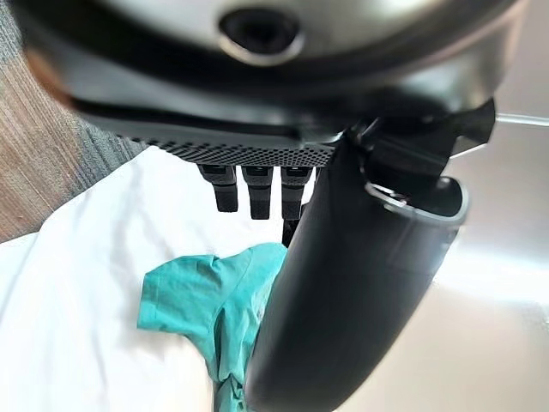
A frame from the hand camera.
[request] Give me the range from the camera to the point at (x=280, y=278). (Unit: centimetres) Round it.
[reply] 8 centimetres
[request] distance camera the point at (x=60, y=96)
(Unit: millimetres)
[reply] 52 millimetres
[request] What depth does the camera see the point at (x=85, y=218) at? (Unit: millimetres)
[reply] 369 millimetres
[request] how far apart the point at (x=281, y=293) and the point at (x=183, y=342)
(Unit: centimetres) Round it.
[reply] 29 centimetres
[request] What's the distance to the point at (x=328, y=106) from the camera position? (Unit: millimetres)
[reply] 53 millimetres
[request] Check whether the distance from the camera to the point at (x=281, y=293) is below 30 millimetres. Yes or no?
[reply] No
